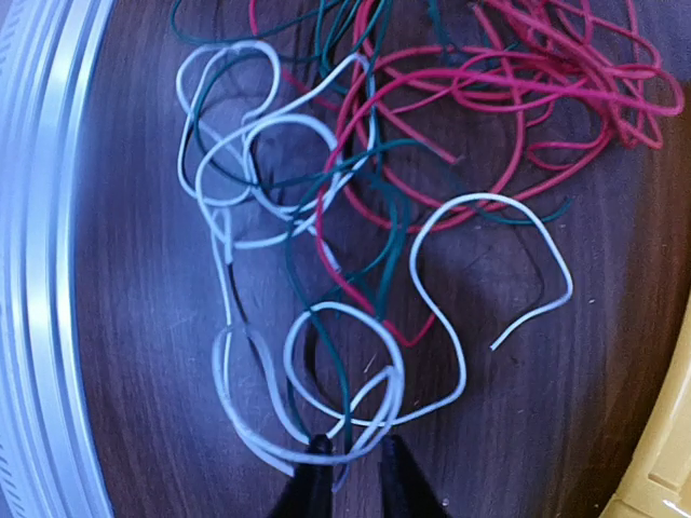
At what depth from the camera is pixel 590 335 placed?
13.4 centimetres

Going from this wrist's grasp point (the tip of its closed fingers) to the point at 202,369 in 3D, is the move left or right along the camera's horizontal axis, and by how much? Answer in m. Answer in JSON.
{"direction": "left", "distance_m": 0.065}

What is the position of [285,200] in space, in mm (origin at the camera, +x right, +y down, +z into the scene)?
(-26, -22, 141)

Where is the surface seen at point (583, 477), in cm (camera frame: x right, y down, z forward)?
(11.6, 11.0, 13.4)

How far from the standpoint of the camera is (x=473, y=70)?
135 millimetres

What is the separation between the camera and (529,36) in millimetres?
127

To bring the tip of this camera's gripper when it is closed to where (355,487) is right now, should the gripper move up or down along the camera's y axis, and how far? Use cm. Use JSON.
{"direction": "down", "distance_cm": 4.7}

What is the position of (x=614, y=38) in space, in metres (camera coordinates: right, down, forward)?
(0.138, -0.114, 0.132)

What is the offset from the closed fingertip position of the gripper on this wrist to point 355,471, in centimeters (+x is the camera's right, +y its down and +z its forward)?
(0.0, 3.8, 4.8)

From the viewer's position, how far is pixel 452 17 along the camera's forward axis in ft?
0.451

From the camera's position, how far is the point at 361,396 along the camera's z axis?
13.9cm

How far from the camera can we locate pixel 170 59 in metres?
0.145

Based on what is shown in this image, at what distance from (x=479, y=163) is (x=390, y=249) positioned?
50 mm

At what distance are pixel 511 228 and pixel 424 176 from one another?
0.040 m

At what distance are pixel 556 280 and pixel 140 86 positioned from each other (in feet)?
0.687

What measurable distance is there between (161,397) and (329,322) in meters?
0.088

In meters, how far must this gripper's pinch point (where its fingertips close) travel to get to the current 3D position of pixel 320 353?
0.053

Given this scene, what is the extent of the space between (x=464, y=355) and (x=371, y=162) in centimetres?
8.4

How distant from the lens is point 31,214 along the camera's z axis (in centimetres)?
14.9

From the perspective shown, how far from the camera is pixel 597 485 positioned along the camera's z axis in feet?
0.436

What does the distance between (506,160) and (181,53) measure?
0.511 feet

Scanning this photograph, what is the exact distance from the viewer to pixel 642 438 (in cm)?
10.9
